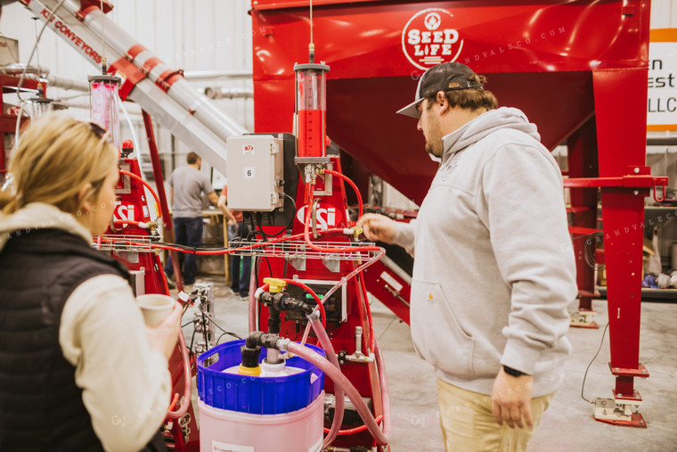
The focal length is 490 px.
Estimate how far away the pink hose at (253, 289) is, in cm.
216.6
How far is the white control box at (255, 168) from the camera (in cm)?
210.4
